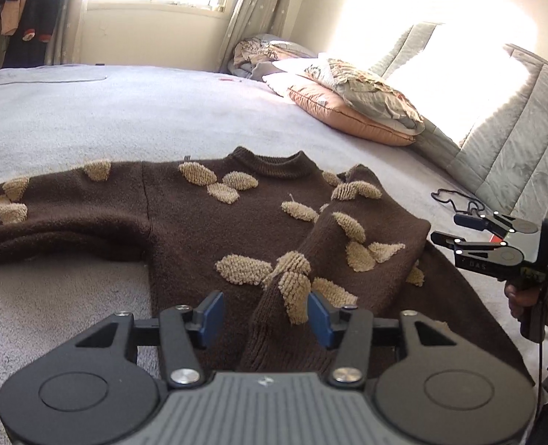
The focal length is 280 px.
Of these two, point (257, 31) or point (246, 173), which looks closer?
point (246, 173)

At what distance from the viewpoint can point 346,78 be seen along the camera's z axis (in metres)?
0.761

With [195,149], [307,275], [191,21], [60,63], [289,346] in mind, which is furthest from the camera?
[191,21]

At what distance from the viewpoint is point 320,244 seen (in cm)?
26.0

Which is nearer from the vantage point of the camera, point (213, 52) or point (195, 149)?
point (195, 149)

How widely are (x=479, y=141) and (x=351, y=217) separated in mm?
774

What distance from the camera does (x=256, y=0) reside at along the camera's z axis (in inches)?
69.93

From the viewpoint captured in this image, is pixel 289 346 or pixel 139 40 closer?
pixel 289 346

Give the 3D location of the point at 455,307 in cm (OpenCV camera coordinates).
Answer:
(21.3, 9.7, 25.9)

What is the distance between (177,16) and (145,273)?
8.143 ft

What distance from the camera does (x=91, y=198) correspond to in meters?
0.242

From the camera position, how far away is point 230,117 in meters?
0.652

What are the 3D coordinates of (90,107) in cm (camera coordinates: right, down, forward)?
(-43.7, -28.1, 50.9)

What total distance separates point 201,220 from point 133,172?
10.7 centimetres

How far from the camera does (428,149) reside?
0.885 meters

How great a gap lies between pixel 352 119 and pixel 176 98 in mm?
535

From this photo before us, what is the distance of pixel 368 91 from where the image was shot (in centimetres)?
76.0

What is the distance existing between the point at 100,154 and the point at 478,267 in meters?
0.520

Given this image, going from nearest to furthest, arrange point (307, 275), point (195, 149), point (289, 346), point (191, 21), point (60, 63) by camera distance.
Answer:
point (289, 346)
point (307, 275)
point (195, 149)
point (60, 63)
point (191, 21)

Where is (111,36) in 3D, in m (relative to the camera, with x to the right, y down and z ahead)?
(-1.349, -1.589, 1.604)

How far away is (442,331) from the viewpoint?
0.076 m

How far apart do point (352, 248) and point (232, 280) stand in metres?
0.136

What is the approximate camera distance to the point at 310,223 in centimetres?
32.8
